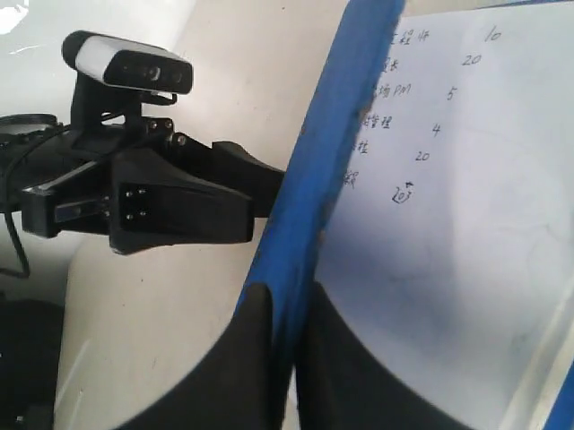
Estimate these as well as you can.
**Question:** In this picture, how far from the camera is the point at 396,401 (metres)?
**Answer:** 0.065

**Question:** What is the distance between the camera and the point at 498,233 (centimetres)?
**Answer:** 13.6

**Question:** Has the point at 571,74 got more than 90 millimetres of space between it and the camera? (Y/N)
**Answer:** Y.

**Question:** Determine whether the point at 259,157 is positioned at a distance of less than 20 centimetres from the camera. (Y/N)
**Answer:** N.

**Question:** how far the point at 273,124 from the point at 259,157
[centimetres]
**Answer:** 2.8

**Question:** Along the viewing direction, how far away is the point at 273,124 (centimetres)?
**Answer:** 34.8

